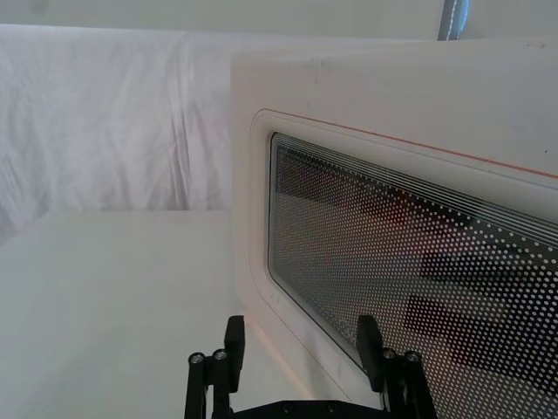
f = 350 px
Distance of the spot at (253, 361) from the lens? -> 31.2 centimeters
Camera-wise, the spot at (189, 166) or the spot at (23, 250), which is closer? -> The spot at (23, 250)
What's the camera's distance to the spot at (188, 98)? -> 61.7 centimeters
